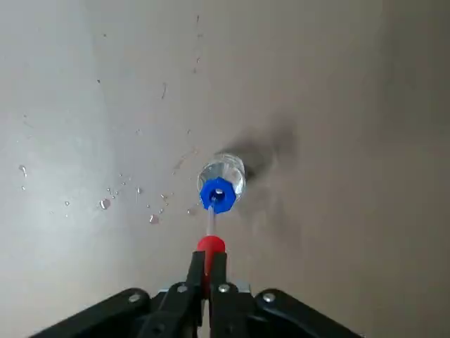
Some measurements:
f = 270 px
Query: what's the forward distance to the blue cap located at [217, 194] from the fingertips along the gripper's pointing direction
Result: around 4.9 inches
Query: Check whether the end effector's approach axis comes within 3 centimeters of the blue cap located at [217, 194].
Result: yes
